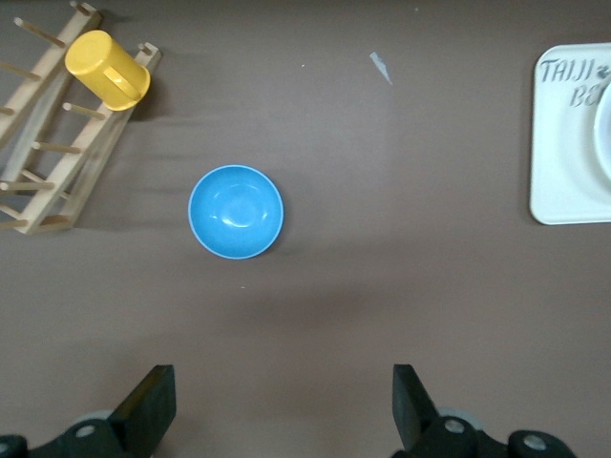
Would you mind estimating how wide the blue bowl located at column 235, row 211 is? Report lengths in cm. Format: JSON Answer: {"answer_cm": 13.8}
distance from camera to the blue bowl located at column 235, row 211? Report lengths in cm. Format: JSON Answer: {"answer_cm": 56.2}
